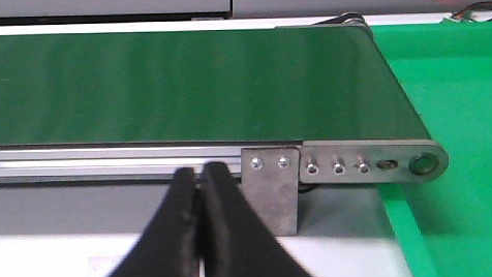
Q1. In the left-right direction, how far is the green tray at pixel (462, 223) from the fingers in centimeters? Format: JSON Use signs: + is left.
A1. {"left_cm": -16.1}

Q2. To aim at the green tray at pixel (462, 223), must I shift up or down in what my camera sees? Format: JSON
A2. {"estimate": "down"}

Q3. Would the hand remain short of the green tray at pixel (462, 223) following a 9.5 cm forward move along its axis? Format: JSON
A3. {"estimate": true}

